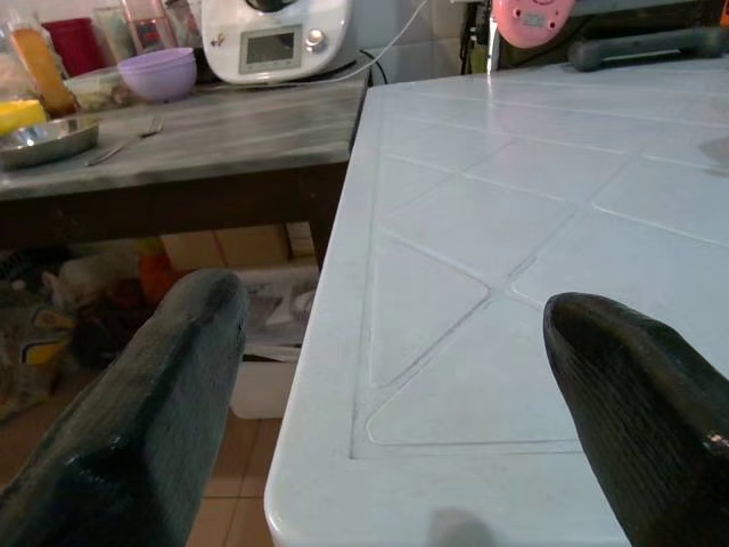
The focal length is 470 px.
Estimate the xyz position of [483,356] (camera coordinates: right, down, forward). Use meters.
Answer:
(0.049, 0.037, 0.196)

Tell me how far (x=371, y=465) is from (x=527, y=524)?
51 mm

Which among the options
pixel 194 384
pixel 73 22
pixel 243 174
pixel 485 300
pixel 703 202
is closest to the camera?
pixel 194 384

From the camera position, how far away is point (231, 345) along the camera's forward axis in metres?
0.090

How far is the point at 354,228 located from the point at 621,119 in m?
0.319

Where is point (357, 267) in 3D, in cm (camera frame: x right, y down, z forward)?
(-0.7, -0.2, 27.3)

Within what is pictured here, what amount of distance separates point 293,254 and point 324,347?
3.184 ft

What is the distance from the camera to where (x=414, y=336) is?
0.696 ft

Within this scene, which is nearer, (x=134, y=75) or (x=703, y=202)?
(x=703, y=202)

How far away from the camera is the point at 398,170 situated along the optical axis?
41.4cm

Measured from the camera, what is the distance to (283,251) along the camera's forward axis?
1.139 meters

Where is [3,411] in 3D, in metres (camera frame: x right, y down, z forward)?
(-0.952, 0.373, 1.205)

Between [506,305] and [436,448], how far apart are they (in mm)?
89

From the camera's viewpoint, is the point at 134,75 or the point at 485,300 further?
the point at 134,75

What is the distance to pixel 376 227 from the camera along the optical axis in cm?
31.8

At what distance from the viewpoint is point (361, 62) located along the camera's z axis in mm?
987

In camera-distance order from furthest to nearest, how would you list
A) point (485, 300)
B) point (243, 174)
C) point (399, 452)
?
point (243, 174), point (485, 300), point (399, 452)

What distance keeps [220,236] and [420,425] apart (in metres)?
1.026

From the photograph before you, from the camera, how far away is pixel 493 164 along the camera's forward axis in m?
0.393

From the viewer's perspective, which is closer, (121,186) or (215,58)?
(121,186)

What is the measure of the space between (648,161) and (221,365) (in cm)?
38.0

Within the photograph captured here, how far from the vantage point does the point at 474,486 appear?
14.5 cm

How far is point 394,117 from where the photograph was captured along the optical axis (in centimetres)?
58.6
